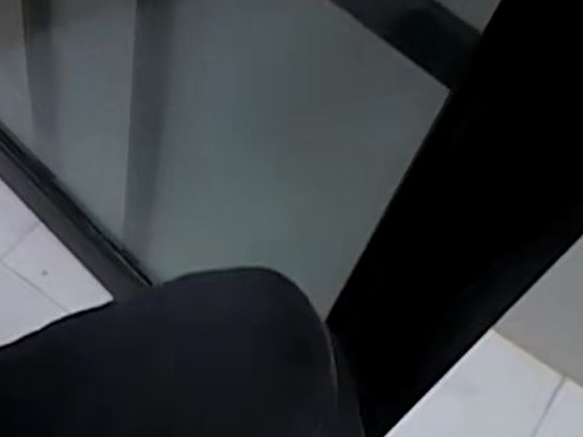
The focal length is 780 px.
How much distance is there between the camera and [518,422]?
0.90 meters

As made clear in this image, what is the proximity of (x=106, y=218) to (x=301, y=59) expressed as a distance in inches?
13.69

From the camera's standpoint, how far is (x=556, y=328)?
88.0 cm

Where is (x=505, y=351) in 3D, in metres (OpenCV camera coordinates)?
(0.239, 0.153, 0.933)

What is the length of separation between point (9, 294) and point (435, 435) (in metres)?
0.51

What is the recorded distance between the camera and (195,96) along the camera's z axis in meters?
0.78

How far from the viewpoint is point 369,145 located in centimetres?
80.9

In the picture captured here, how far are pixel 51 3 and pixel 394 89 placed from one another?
32.0 centimetres

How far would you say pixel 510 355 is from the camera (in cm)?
93.2

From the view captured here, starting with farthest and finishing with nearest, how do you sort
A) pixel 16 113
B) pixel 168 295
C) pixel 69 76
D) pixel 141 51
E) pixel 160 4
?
1. pixel 16 113
2. pixel 69 76
3. pixel 141 51
4. pixel 160 4
5. pixel 168 295

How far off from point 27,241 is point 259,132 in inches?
12.52

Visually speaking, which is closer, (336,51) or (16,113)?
(336,51)

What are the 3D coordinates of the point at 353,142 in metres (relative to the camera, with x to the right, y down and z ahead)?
(0.058, -0.075, 0.808)

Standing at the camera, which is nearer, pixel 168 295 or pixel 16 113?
pixel 168 295

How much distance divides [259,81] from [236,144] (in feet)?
0.36

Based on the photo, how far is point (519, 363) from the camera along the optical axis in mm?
930

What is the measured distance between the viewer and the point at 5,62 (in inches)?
31.93

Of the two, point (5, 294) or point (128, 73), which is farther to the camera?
point (5, 294)

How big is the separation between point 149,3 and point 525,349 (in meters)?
0.58

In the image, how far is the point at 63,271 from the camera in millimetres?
896

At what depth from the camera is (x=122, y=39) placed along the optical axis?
0.70m

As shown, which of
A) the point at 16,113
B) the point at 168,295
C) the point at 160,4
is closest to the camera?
the point at 168,295

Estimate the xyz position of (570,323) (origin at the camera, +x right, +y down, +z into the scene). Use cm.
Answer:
(28.5, 11.1, 86.5)
